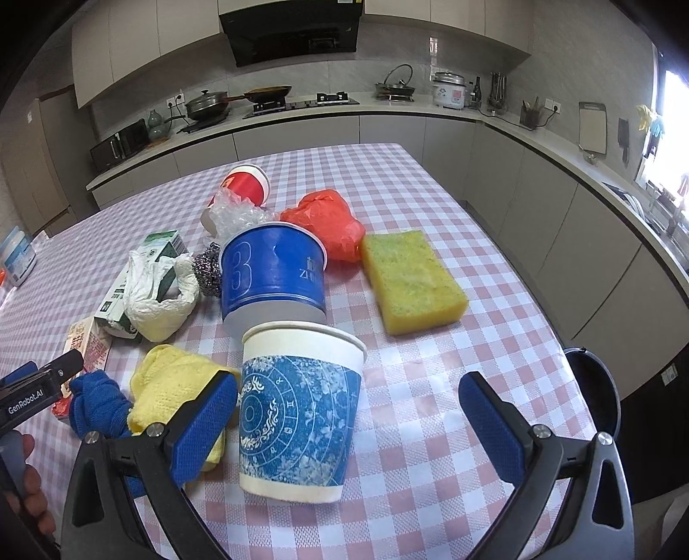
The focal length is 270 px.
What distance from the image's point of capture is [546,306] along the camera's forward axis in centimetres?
117.5

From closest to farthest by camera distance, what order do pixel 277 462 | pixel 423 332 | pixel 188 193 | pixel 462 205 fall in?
pixel 277 462 → pixel 423 332 → pixel 188 193 → pixel 462 205

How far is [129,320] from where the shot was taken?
181 mm

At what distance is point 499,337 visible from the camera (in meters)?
0.187

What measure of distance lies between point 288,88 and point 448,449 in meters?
1.918

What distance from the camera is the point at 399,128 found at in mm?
1366

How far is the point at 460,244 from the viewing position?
0.265 m

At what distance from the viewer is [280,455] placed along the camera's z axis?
0.313 feet

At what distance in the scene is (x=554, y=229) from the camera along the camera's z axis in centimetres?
100.7

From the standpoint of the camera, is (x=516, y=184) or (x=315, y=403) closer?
(x=315, y=403)

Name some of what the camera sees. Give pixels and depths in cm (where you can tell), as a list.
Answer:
- blue cup [273,276]: 14.6 cm
- blue-patterned paper cup [297,414]: 10.5 cm
- black bin [596,396]
- yellow cloth [172,388]: 12.8 cm

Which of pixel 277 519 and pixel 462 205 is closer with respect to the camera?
pixel 277 519

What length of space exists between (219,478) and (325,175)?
40.9 centimetres

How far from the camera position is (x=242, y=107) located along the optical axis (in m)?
1.508

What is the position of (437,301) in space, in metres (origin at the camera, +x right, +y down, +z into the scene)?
(0.068, 0.003, 0.186)

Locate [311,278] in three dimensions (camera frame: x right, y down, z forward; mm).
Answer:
(-21, -11, 161)

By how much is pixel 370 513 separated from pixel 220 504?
3.66 inches

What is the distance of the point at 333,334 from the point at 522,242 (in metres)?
1.622
